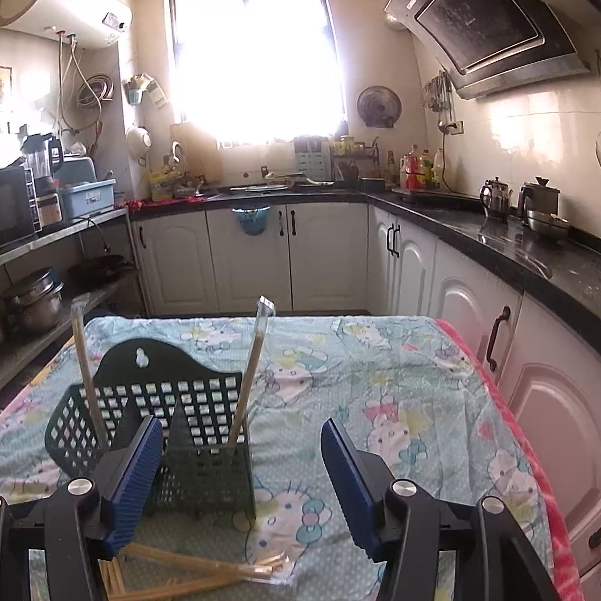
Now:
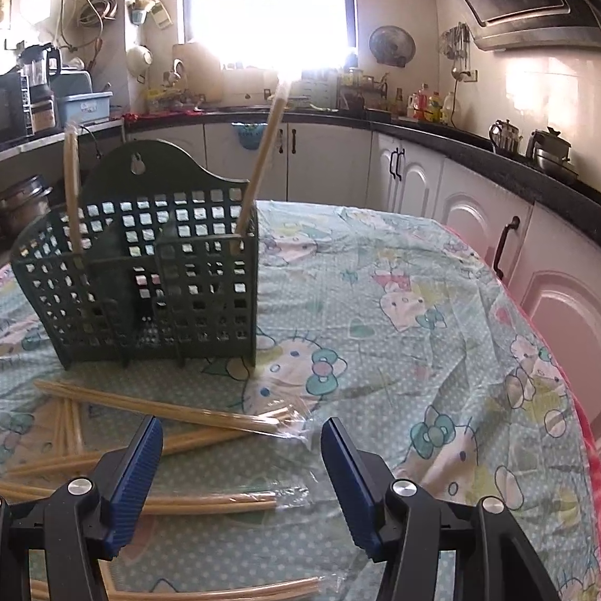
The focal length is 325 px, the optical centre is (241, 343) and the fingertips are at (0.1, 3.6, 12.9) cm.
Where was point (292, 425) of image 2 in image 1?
[283, 571]
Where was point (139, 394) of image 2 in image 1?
[163, 545]
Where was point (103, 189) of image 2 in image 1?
[115, 375]
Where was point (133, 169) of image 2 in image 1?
[138, 362]
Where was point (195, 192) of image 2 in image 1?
[196, 381]
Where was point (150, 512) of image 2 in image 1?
out of view
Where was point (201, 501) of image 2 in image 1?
out of view
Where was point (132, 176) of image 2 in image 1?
[138, 368]
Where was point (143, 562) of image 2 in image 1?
out of view
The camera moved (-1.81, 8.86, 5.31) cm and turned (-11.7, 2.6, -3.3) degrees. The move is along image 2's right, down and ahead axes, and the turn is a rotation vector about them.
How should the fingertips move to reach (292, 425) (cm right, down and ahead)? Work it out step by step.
Match in image 1: (283, 571)
Lens distortion: too large to triangulate
Depth ~ 20.4 cm
Right of the camera ~ 3.3 cm
Down from the camera ~ 5.3 cm
Offset = (right, down, depth) - fingertips = (3.3, 5.3, 20.4) - (0.1, 3.6, 12.9) = (3.2, 1.7, 7.5) cm
Between the fingers? no
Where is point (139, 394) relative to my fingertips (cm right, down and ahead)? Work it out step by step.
Match in image 1: (163, 545)
Lens distortion: too large to triangulate
Depth ~ 23.1 cm
Right of the camera ~ -7.6 cm
Down from the camera ~ 3.8 cm
Offset = (right, down, depth) - fingertips = (-7.6, 3.8, 23.1) - (0.1, 3.6, 12.9) = (-7.7, 0.2, 10.2) cm
Between the fingers? no
